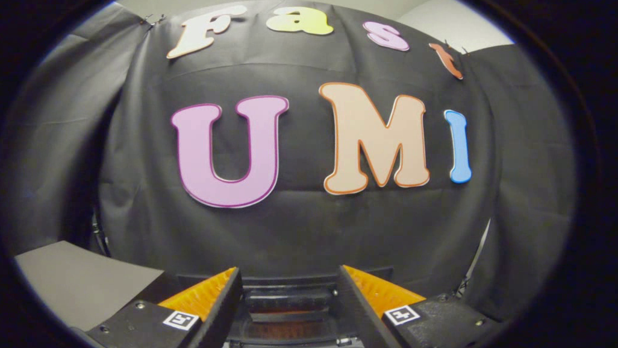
The black cloth wall located at (299, 231) sits 45.1 centimetres from the camera.
Relative to the camera, point (169, 208) sits at a depth of 42.6 centimetres.
Taking depth into account, the black cloth wall located at (299, 231) and point (378, 137) are 32.6 centimetres apart.
The image puts point (124, 221) at a depth of 37.9 centimetres.
Point (322, 79) has a depth from the camera of 45.3 centimetres.
Point (271, 233) has a depth from the camera of 44.6 centimetres.
